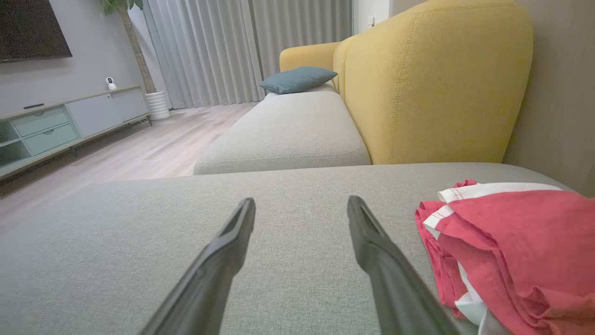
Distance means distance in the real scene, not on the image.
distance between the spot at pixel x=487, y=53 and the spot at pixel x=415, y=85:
0.15 m.
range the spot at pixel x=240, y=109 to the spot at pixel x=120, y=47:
1.63 m.
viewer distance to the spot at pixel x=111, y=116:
2.35 m.
